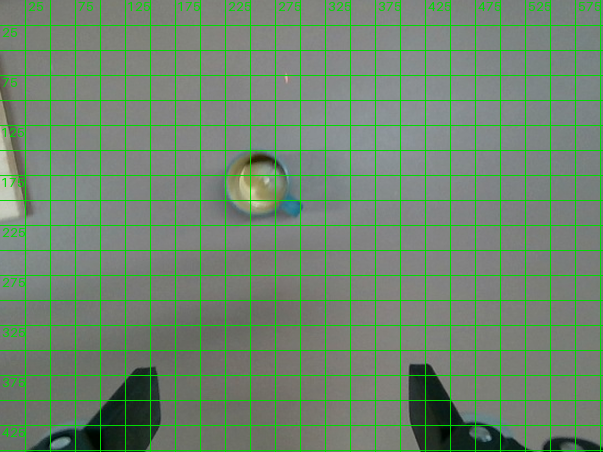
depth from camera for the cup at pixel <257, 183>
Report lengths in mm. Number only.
614
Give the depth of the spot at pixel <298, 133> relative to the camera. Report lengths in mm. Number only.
612
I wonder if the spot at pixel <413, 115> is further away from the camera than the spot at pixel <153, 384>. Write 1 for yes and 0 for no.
1
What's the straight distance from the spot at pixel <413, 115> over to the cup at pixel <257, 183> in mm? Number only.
245
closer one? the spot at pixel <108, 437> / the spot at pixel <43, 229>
spot at pixel <108, 437>
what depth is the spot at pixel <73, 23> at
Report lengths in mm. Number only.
608
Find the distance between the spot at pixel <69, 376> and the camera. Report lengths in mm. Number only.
655
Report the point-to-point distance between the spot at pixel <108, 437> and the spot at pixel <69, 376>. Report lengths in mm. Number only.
640
